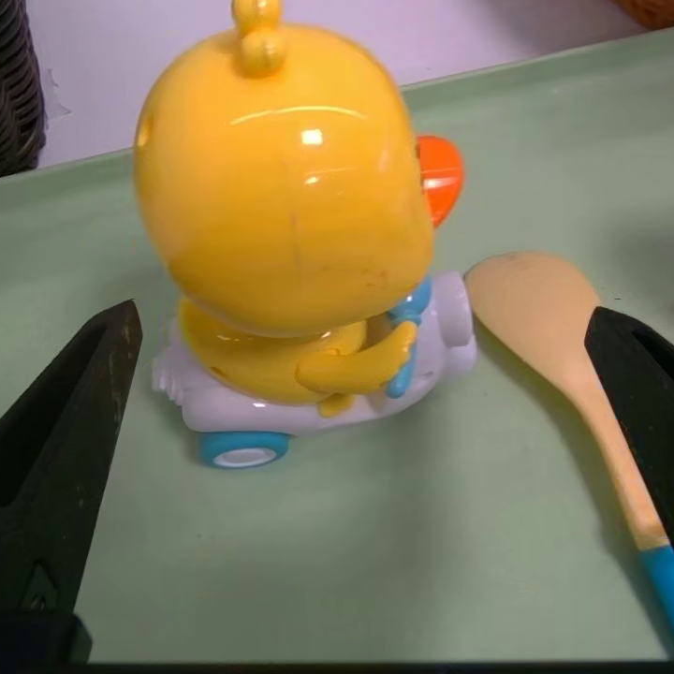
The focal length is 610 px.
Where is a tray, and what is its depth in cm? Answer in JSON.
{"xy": [421, 544], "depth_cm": 16.9}
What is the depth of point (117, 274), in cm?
21.3
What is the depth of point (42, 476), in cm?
7.8
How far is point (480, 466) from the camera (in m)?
0.178
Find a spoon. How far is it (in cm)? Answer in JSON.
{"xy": [534, 298], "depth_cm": 19.3}
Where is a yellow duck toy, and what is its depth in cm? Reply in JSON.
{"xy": [288, 204], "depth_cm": 9.2}
